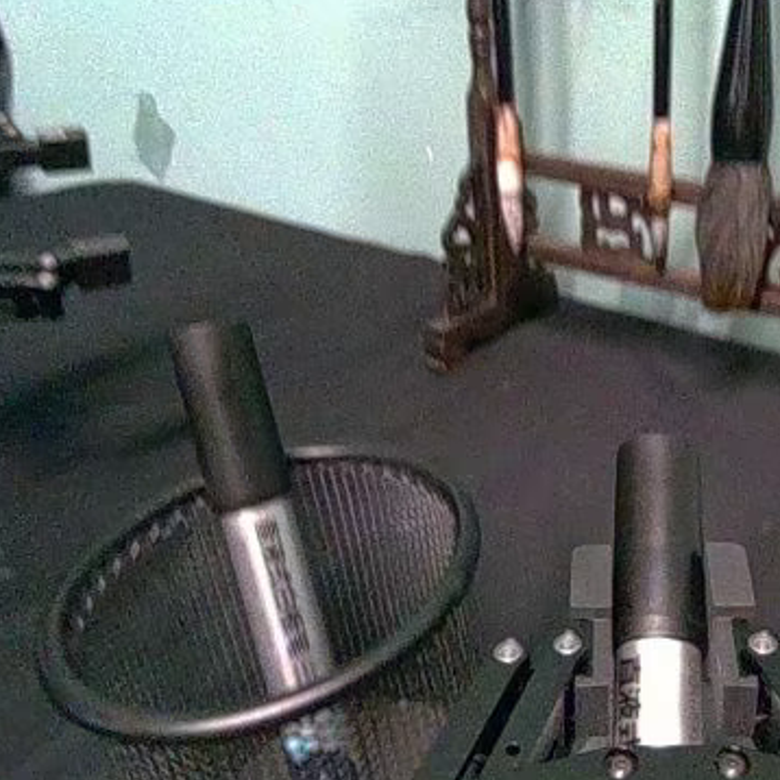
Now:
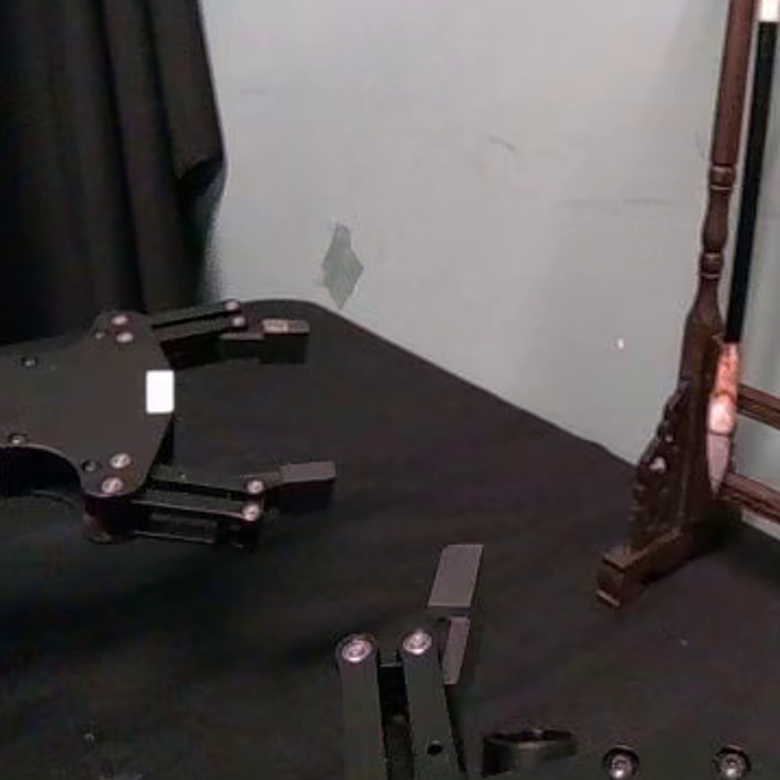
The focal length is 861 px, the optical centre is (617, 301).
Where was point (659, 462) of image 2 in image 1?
[462, 234]
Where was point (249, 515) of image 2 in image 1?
[46, 284]
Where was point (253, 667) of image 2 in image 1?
[101, 458]
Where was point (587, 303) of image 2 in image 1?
[393, 121]
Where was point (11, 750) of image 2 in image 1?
out of view
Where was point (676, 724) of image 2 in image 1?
[496, 439]
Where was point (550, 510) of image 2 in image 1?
[380, 309]
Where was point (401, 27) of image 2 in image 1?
out of view
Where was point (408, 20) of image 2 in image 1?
out of view
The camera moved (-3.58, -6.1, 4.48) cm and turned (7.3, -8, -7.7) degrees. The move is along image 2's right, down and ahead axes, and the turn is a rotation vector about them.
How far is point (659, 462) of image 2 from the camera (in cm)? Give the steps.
Same point in image 1: (462, 234)
Lens distortion: small
Corrected for the turn = (462, 234) rotated by (-7.3, 8, 7.7) degrees = (587, 332)
Disparity in y = 332 - 462 = -130 px
Pixels from centre = 332 - 301 = 31 px
Depth = (focal length * move down - pixels from centre * move ahead) / disparity = (861 * (-6.1) - 31 * 4.48) / (-130) = (-5252.1 - 138.88) / (-130) = -5390.98 / (-130) = 41.5 cm
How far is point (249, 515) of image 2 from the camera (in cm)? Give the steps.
Same point in image 1: (46, 284)
Lens distortion: too large to triangulate
Estimated depth ≈ 27.3 cm
